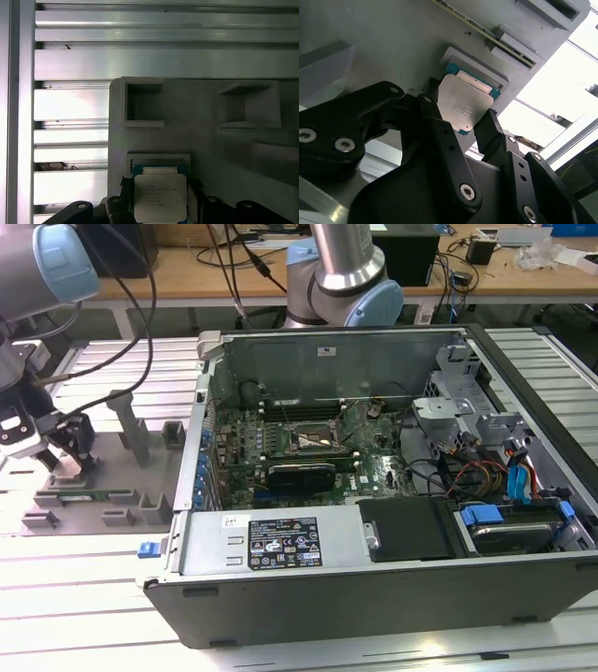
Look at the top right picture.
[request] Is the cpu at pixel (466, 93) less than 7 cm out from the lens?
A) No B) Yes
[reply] A
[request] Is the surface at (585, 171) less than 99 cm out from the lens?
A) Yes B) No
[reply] B
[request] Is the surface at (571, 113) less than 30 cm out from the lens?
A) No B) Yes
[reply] B
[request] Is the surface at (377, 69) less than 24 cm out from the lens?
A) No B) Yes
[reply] B
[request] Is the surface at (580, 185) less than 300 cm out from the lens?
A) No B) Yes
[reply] B
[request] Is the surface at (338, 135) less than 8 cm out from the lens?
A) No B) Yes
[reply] B
